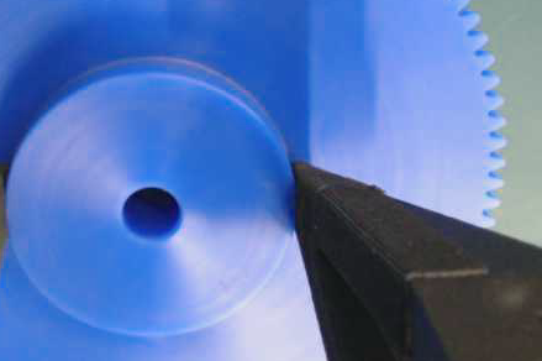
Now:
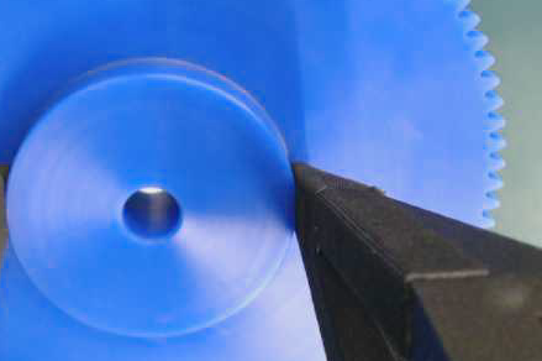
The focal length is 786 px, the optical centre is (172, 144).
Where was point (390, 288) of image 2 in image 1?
on the gripper
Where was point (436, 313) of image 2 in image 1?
on the gripper
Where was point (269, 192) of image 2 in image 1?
moved
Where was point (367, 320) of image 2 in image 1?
on the gripper
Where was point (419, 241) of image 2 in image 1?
on the gripper
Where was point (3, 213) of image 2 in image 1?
moved
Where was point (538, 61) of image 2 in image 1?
out of view
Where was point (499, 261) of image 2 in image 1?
on the gripper
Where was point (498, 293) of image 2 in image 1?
on the gripper
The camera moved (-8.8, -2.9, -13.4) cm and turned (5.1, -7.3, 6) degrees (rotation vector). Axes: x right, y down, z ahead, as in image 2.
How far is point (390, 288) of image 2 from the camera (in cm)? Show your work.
Same point in image 1: it moves with the camera, so can't triangulate
Estimated depth: about 10.6 cm
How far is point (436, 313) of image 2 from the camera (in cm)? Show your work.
Same point in image 1: it moves with the camera, so can't triangulate
Estimated depth: about 9.2 cm
